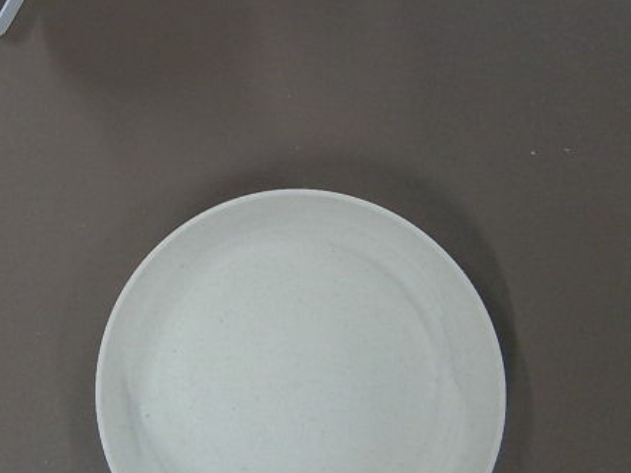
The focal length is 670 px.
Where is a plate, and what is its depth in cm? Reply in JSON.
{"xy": [301, 381], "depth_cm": 35.5}
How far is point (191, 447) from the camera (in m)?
0.35
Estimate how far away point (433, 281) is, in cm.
34.5
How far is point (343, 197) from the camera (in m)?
0.34
